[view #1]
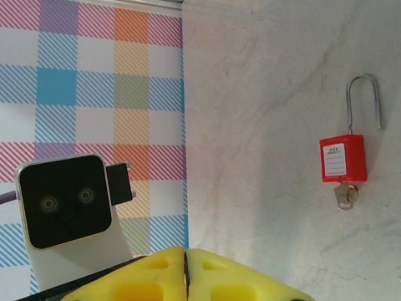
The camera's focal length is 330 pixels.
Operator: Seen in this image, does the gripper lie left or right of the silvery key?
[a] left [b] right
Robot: [a] left
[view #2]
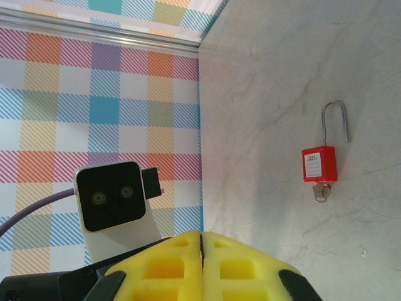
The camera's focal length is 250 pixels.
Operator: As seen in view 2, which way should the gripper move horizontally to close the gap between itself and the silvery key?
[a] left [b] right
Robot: [b] right
